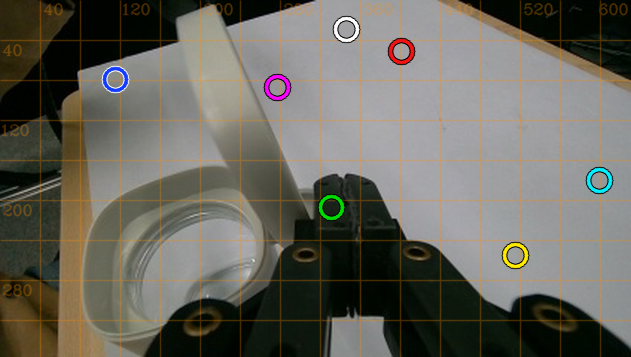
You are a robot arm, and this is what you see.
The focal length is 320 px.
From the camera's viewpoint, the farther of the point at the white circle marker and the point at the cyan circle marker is the point at the white circle marker.
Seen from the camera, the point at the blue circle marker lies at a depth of 39.8 cm.
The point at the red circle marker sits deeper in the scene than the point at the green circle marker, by 30.1 cm.
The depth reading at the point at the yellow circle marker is 22.4 cm.
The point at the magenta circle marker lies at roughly 36.7 cm from the camera.
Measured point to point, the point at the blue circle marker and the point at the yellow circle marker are 46.0 cm apart.
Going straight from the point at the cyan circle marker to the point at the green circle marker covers 27.8 cm.
